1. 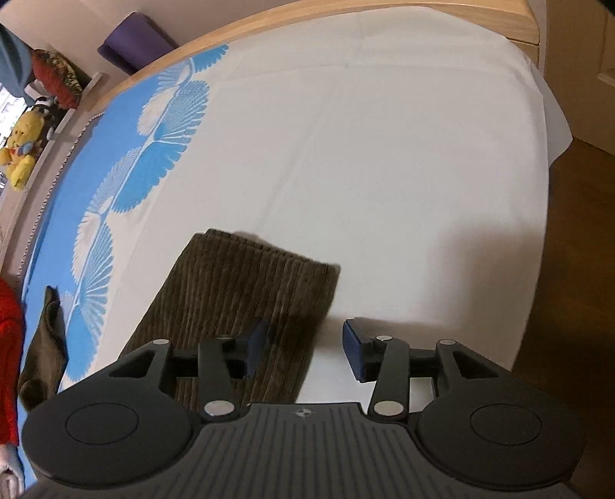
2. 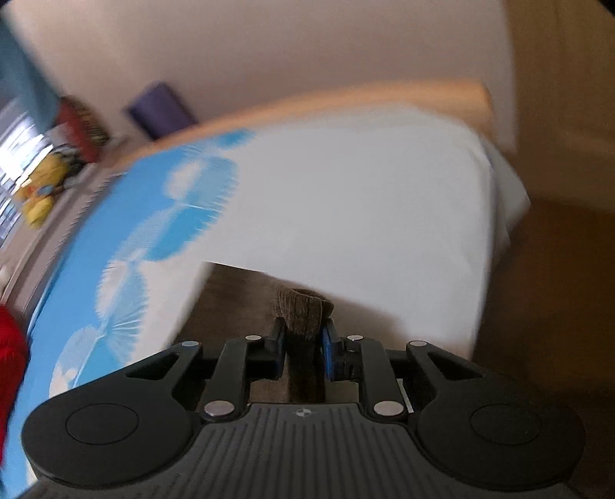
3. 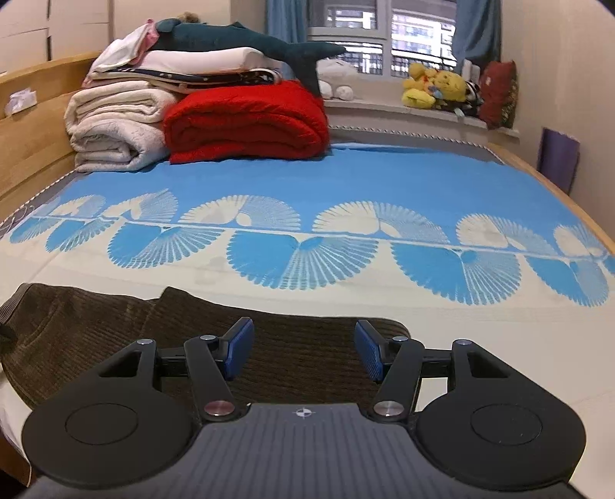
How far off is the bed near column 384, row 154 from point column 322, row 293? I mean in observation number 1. Approximately 10.8 cm
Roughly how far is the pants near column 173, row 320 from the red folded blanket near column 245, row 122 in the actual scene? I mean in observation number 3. Approximately 69.8 cm
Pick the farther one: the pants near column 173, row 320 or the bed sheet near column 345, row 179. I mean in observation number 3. The bed sheet
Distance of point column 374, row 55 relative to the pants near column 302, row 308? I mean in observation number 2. Approximately 75.9 cm
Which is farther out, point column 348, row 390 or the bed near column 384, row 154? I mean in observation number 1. The bed near column 384, row 154
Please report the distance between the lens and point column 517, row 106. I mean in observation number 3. Approximately 96.9 cm
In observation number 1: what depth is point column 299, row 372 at Approximately 16.3 cm
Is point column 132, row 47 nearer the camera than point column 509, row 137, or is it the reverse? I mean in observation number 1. Point column 509, row 137
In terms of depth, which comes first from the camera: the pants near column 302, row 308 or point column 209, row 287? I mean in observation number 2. The pants near column 302, row 308
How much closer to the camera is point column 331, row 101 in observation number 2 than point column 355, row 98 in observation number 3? 84.3 cm
